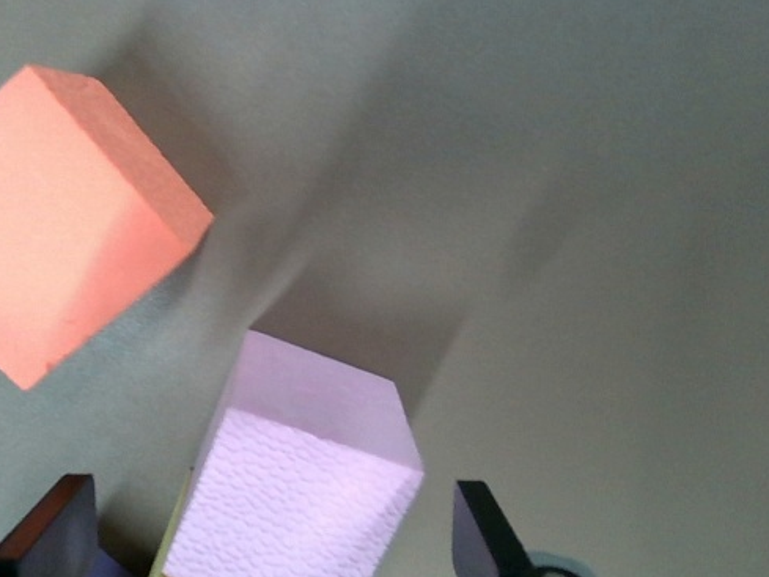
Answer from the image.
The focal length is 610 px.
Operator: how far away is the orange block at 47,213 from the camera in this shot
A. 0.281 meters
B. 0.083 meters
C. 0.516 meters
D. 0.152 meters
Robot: D
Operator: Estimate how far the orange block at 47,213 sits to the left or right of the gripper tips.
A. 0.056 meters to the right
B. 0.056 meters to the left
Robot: B
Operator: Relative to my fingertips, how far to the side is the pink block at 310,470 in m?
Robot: 0.010 meters to the right
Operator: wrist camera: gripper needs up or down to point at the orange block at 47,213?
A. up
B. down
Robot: A
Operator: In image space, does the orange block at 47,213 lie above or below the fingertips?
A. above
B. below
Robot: A
